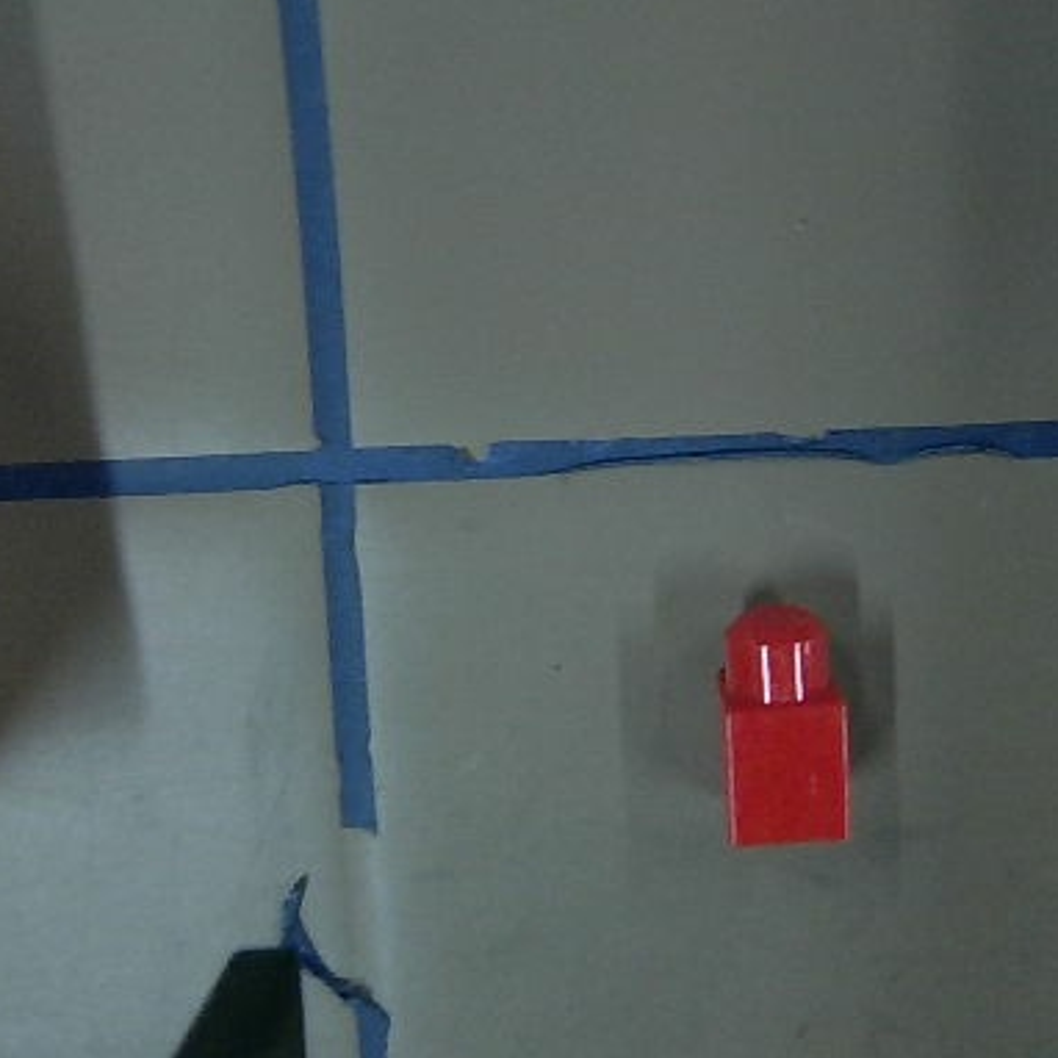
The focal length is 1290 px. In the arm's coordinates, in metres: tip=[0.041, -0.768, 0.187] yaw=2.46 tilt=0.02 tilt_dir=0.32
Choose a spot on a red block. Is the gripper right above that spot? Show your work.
Red block: pixel (782, 738)
Where the gripper would land: (646, 627)
Error right in the picture ≈ 0.033 m
Error up in the picture ≈ -0.022 m
Picture right, in the arm's axes = (cos(yaw), sin(yaw)) = (cos(2.46), sin(2.46)) = (-0.777, 0.630)
Picture up, in the arm's axes = (-sin(yaw), cos(yaw)) = (-0.630, -0.777)
Move = error right * picture right + error up * picture up = 0.033 * (-0.777, 0.630) + (-0.022) * (-0.630, -0.777) = (-0.012, 0.038) m
Target = tip + move = (0.041, -0.768) + (-0.012, 0.038) = (0.029, -0.730) m
Distance to move = sqrt((-0.012)^2 + 0.038^2) = 0.040 m
Lined up (within 0.02 m)? 0.040 >= 0.02, so no
